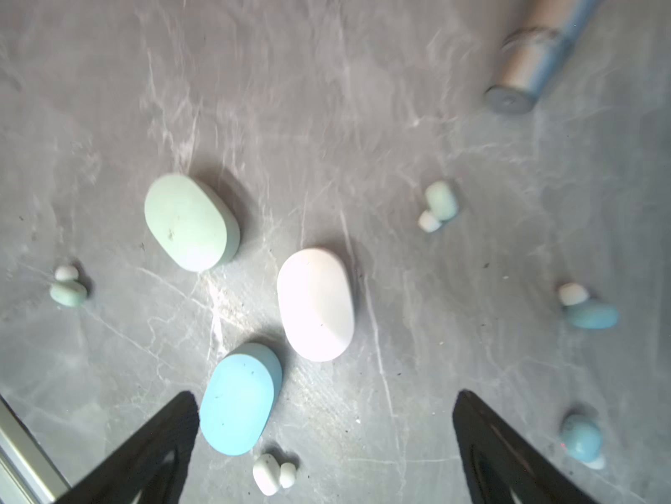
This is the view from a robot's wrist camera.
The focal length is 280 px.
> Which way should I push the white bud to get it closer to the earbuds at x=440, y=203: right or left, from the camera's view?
Right
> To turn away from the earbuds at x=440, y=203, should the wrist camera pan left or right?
Left
